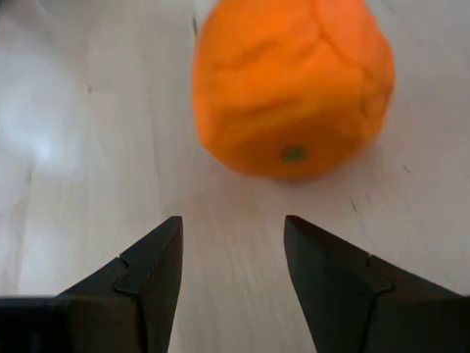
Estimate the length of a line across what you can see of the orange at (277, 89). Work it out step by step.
Physical size ≈ 6.4 cm
Endpoints: (193, 89), (393, 89)
Size in pixels = 393 − 193 = 200 px
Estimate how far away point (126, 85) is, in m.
0.219
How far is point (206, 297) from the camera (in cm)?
13.3
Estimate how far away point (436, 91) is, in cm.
13.4
